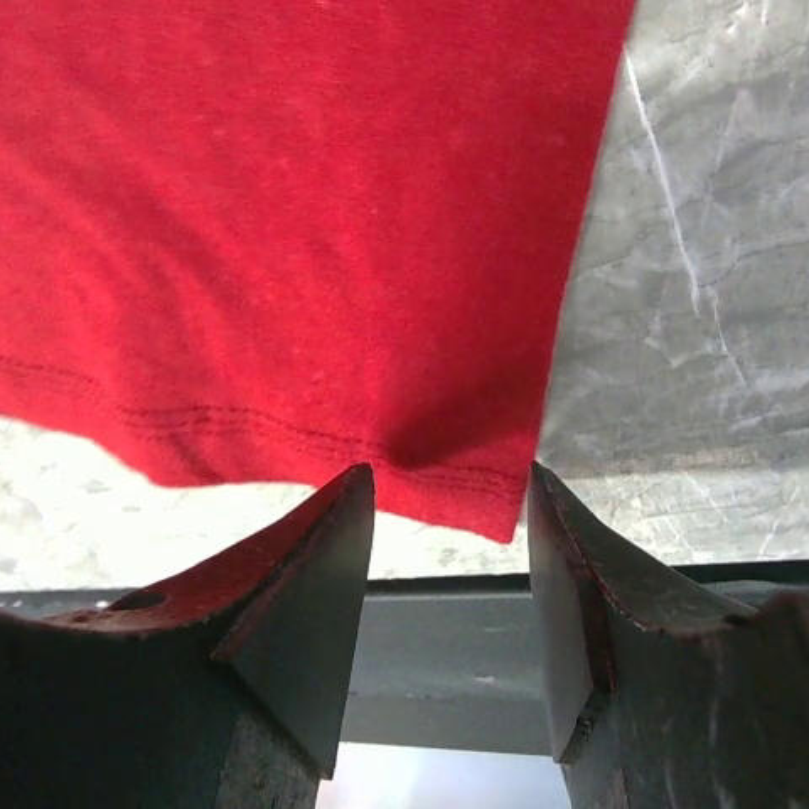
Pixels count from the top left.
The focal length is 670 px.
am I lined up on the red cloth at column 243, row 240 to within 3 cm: no
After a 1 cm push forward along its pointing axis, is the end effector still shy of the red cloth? yes
